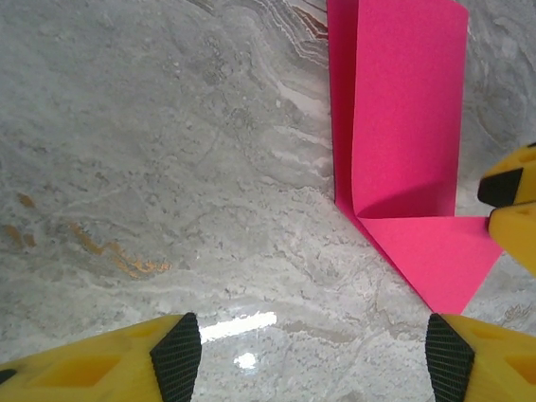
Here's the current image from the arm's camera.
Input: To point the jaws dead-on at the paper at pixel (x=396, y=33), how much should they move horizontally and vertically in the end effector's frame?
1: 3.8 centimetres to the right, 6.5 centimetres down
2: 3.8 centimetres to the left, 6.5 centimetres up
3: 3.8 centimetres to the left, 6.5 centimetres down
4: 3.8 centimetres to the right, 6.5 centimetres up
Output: 4
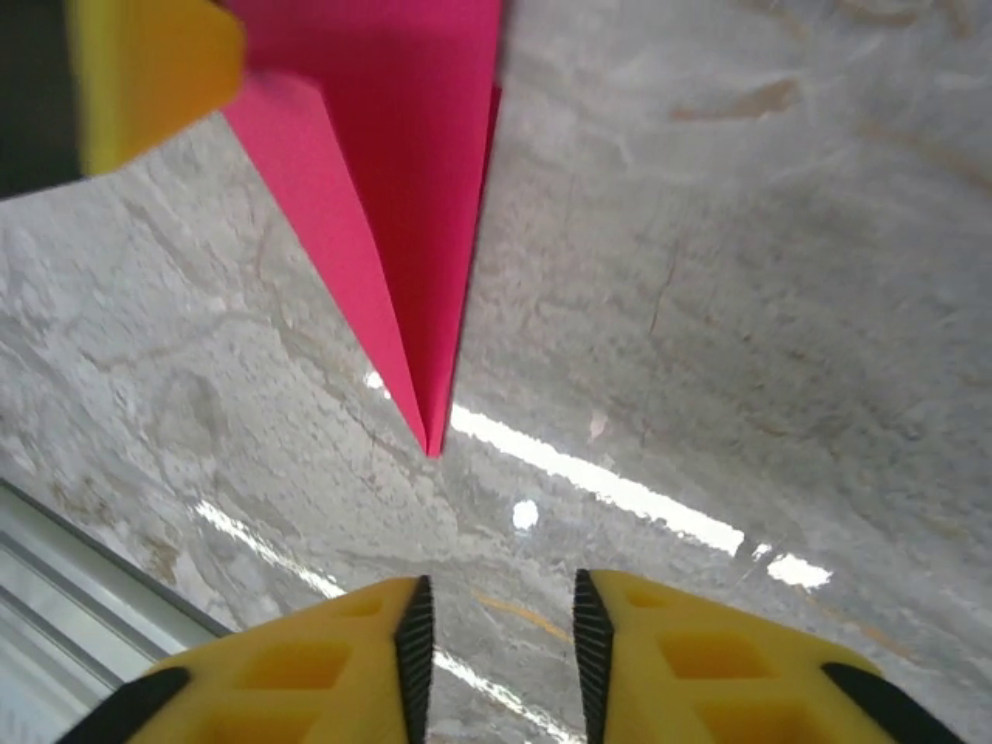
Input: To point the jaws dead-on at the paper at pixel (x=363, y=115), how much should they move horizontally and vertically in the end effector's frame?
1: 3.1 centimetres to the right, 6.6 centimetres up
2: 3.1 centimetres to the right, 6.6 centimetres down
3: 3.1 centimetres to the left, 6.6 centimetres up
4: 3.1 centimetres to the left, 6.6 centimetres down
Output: 3
